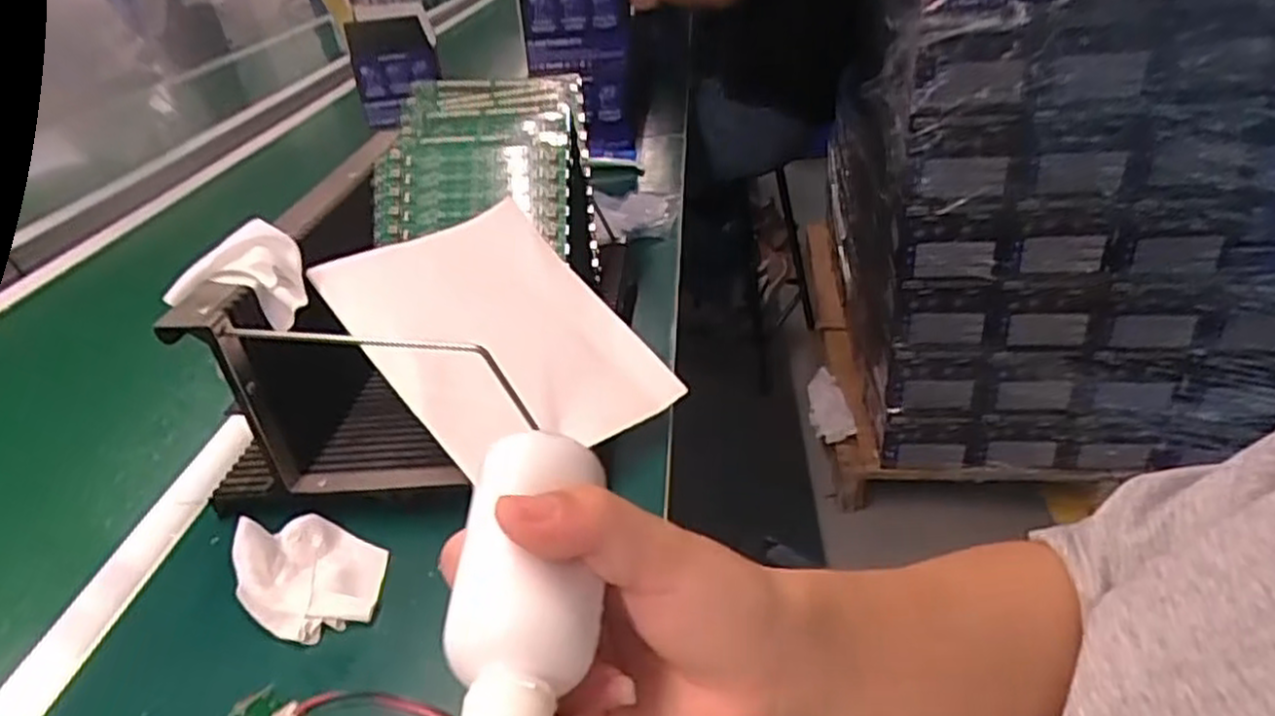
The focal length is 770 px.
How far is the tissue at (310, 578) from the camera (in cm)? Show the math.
Opposite edges: (231, 561), (388, 561)
Actual size ~ 10.1 cm
Size in pixels = 388 - 231 = 157 px
Distance = focal length * actual size / size in pixels = 770 * 10.1 / 157 = 49.5 cm
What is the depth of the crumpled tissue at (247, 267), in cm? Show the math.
Opposite edges: (162, 297), (307, 297)
Actual size ~ 10.2 cm
Size in pixels = 307 - 162 = 145 px
Distance = focal length * actual size / size in pixels = 770 * 10.2 / 145 = 54.2 cm
